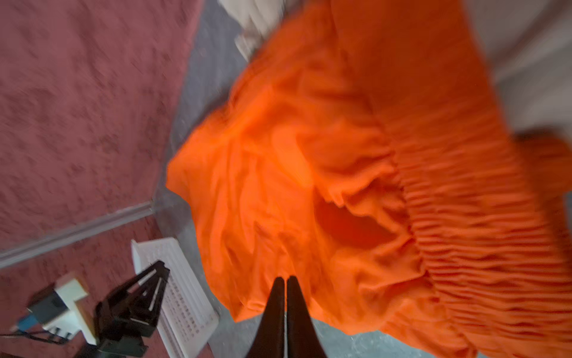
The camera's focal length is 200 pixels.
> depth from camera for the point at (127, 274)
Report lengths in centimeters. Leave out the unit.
69.9
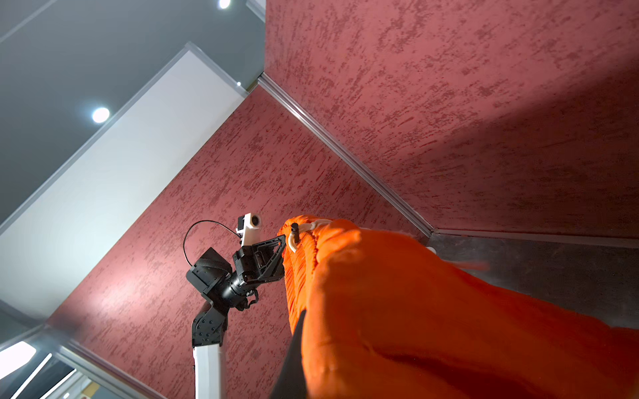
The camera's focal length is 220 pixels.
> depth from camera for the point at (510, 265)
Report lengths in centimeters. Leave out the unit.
62.8
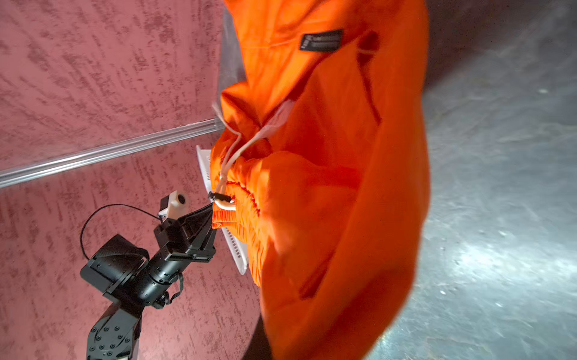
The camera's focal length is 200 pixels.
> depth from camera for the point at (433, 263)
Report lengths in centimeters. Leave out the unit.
17.9
